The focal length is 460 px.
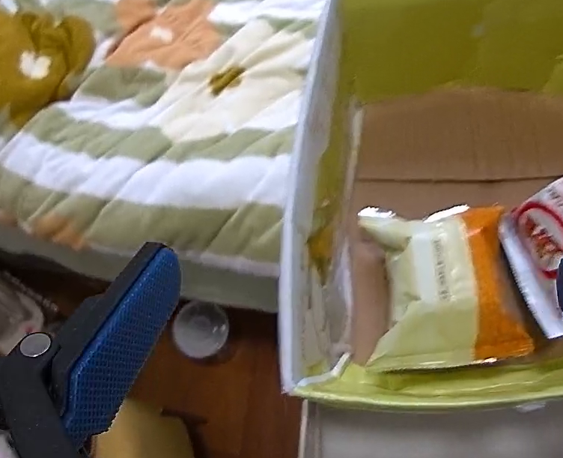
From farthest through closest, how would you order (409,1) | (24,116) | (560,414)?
(24,116) → (409,1) → (560,414)

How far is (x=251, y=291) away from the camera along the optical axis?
704 mm

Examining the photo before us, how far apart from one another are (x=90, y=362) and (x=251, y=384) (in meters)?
1.065

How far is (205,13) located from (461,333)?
0.812 metres

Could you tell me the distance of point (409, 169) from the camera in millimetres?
389

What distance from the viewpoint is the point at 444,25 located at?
358mm

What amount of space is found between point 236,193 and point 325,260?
328 millimetres

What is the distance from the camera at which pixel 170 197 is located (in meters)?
0.646

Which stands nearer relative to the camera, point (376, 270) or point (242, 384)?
point (376, 270)

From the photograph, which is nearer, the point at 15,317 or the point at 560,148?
the point at 560,148

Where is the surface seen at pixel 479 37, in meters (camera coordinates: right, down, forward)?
(0.178, -0.170, 0.362)

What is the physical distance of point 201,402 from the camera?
42.72 inches

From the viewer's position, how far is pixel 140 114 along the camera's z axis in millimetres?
747

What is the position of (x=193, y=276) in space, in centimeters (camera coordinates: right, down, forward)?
(-14.0, 7.9, 72.3)

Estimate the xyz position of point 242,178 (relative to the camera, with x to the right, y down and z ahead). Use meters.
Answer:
(-0.054, -0.068, 0.628)

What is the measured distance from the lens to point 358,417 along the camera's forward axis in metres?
0.302

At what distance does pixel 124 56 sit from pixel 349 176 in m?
0.603

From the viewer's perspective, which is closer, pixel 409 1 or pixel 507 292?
pixel 507 292

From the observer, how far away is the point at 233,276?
668 millimetres

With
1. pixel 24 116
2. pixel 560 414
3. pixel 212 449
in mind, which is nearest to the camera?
pixel 560 414

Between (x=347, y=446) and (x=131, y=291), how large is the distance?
248mm

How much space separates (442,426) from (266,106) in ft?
1.809

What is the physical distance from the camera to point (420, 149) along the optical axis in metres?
0.395
